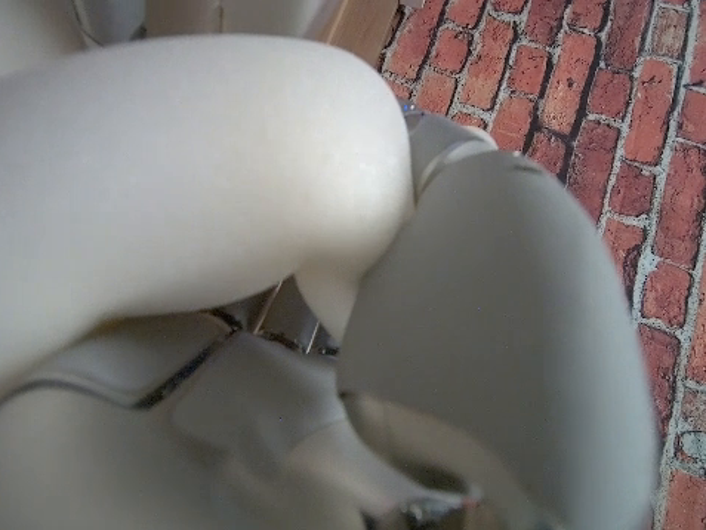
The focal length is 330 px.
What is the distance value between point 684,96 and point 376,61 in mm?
509

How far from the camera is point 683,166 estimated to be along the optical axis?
1.665 ft

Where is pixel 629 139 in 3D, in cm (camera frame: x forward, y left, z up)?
(52.6, -44.5, 18.5)

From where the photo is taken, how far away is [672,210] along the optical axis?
1.613ft

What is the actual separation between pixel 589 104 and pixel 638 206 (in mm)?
176

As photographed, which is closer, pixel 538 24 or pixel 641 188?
pixel 641 188

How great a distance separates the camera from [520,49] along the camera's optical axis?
585 millimetres

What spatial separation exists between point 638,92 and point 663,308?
0.34 m

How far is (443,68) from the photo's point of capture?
0.59 m

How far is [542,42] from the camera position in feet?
1.92

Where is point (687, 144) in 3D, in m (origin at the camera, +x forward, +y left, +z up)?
(0.517, -0.531, 0.176)

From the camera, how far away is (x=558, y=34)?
586mm

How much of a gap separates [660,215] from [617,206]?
0.201 feet

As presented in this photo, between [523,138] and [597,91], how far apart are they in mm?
151

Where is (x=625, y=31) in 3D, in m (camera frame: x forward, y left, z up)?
(0.576, -0.475, 0.374)

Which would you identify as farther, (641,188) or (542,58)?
(542,58)

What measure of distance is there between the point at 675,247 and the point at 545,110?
0.28 m

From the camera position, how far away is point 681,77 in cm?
54.6

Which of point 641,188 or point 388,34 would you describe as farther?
point 388,34

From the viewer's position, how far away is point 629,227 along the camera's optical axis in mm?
490

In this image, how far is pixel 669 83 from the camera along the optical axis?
0.55m
